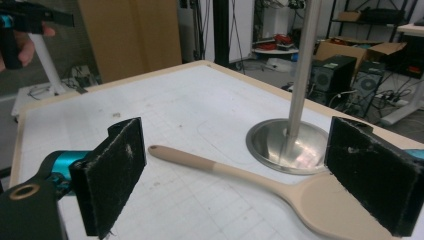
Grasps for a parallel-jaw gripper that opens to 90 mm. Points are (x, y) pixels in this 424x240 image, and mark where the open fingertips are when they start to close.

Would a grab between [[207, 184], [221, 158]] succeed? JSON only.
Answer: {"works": true}

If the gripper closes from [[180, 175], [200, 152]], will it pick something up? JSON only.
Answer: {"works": true}

